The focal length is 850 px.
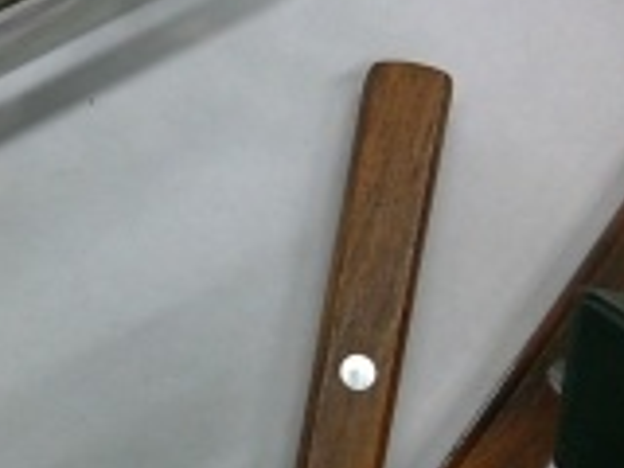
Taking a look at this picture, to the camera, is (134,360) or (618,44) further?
(618,44)

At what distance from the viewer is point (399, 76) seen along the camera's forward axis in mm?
164

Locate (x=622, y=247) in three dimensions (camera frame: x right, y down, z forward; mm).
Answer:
(55, 3, 161)

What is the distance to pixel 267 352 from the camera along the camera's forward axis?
15.2 cm

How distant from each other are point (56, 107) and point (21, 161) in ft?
0.043

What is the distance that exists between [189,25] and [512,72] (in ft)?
0.217

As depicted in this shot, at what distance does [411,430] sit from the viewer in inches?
5.98

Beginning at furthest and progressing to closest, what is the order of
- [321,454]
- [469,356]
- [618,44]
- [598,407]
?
1. [618,44]
2. [469,356]
3. [321,454]
4. [598,407]

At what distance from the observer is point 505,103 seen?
17.7 cm

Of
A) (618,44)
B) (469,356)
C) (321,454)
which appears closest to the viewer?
(321,454)

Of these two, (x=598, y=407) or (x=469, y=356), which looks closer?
(x=598, y=407)

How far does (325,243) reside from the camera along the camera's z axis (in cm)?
16.1

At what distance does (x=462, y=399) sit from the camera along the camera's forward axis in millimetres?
156

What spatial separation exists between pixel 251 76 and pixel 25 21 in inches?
1.83

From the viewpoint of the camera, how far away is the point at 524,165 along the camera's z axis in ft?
0.569

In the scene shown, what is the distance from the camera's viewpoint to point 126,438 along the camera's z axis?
14.2 cm

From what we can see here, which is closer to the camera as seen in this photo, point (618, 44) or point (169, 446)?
point (169, 446)

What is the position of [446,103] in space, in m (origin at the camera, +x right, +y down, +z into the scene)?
(0.024, -0.024, 0.164)

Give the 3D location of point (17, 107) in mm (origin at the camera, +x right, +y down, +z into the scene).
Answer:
(-57, -25, 159)

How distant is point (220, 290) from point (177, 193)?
0.81 inches

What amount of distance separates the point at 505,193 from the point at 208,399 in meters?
0.070

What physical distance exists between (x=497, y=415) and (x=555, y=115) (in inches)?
2.55

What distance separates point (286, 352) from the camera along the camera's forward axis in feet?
0.501
